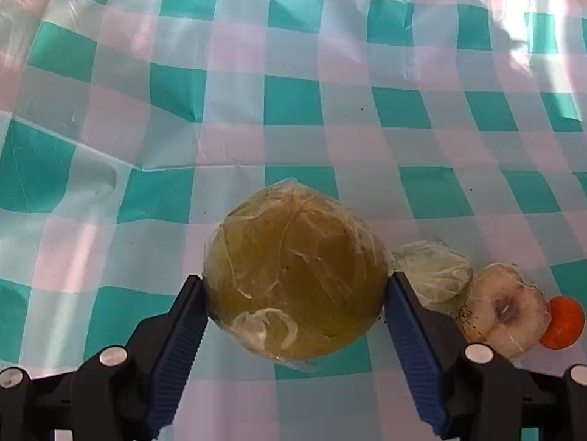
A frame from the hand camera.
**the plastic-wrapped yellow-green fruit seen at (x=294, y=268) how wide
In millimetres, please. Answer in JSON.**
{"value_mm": 56}

